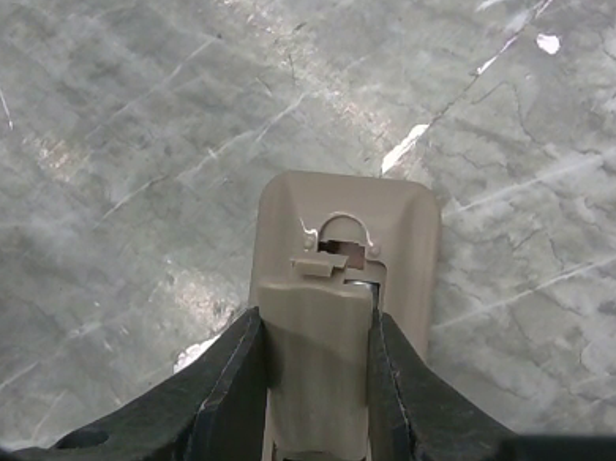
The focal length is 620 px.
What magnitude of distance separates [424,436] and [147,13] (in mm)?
166

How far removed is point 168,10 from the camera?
196 millimetres

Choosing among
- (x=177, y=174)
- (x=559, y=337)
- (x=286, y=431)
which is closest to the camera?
(x=286, y=431)

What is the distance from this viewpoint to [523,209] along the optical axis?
0.175 m

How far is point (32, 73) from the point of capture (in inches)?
7.93

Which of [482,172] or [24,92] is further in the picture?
[24,92]

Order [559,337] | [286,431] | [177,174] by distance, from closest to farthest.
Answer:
[286,431]
[559,337]
[177,174]

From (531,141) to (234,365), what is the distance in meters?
0.115

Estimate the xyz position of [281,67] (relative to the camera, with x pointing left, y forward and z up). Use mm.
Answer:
(8, 189, 49)

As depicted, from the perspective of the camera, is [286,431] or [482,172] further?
[482,172]

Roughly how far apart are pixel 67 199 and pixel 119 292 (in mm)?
34

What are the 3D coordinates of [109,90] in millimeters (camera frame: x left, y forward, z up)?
(61, 197, 43)

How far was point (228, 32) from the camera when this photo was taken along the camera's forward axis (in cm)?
19.3

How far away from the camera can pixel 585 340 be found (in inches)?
6.67

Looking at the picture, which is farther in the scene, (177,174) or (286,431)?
(177,174)

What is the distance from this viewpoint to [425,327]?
0.162 metres

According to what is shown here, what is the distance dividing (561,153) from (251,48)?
3.81 inches

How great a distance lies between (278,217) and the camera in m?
0.162

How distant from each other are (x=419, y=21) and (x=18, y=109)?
128mm

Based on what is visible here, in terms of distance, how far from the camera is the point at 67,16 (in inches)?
7.92

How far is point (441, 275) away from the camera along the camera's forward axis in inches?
6.97

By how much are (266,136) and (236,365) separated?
0.096 metres

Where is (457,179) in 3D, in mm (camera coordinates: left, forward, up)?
(-43, 178, 15)
